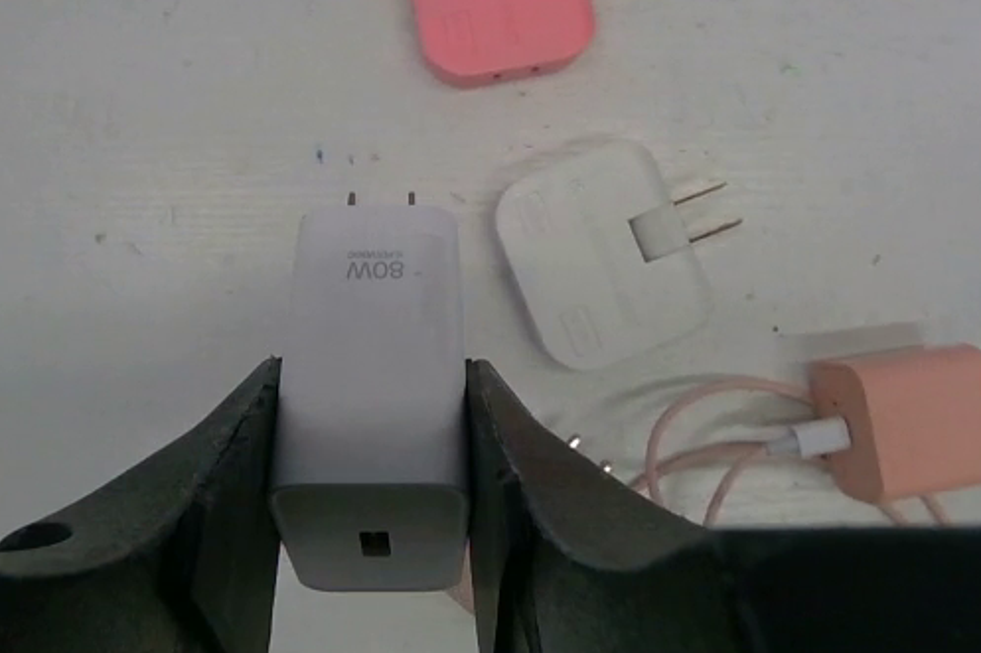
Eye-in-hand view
What length does the white plug @ (368, 480) have?
A: 2 cm
B: 4 cm
C: 7 cm
C
Quick check: width of the white plug @ (368, 480)?
A: 6 cm
B: 22 cm
C: 11 cm
D: 3 cm
D
camera to the white plug @ (368, 480) distance pls
A: 18 cm
B: 11 cm
B
